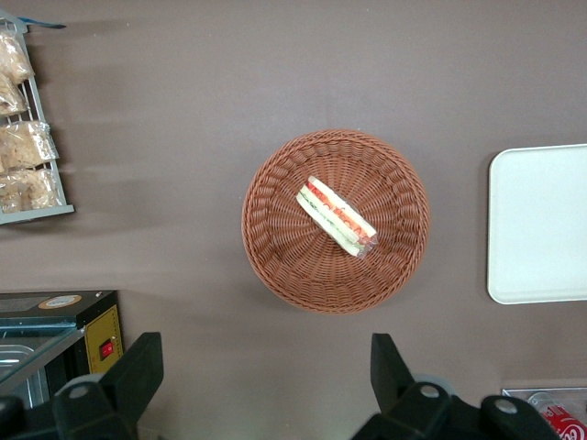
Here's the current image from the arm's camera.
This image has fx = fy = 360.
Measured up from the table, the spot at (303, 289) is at 32 mm.
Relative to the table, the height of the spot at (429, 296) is 0 mm.
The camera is 603 mm above the table.
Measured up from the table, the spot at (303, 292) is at 35 mm.
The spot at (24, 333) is 126 mm above the table.
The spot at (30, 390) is 155 mm above the table.
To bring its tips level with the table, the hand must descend 451 mm.
